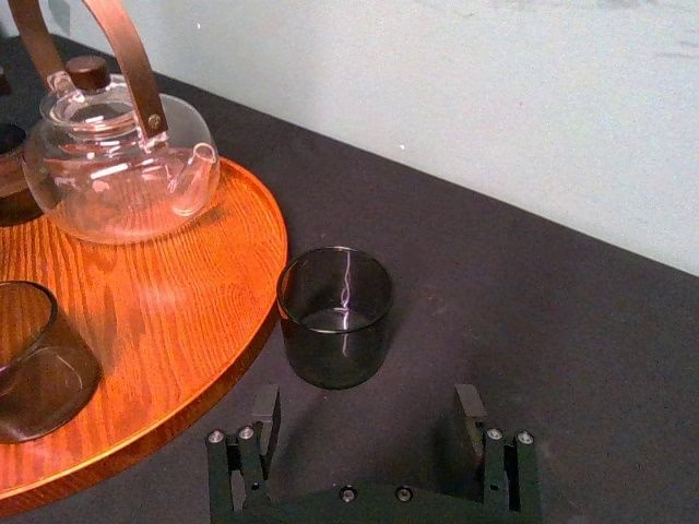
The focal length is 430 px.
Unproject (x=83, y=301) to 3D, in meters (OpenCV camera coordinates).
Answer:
(-0.188, 0.023, 0.300)

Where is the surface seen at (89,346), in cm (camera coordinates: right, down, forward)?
(-16.8, 5.0, 27.3)

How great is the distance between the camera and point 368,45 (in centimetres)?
39.2

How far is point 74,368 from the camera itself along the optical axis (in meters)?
0.234

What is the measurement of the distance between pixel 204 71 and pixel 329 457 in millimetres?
512

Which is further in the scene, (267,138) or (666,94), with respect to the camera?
(267,138)

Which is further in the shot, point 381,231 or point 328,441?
point 381,231

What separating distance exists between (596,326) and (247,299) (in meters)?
0.242

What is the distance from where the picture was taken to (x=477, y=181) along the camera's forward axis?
408 millimetres

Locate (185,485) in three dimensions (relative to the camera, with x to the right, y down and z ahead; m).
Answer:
(-0.085, 0.110, 0.217)

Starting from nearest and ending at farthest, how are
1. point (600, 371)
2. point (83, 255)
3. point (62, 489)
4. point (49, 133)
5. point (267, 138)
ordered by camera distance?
point (62, 489), point (600, 371), point (49, 133), point (83, 255), point (267, 138)

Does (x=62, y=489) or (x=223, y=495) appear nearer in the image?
(x=223, y=495)

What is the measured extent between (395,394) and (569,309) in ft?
0.473

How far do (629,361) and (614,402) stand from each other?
36mm

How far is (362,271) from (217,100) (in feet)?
1.270

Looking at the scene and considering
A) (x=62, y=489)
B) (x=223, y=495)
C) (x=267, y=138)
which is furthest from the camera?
(x=267, y=138)

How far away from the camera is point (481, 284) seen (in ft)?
1.045

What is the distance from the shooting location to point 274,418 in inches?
6.43

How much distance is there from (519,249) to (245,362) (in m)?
0.230

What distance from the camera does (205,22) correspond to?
50.0 centimetres

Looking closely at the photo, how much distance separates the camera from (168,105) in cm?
34.3

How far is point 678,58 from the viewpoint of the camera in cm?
27.1

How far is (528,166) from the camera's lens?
370mm
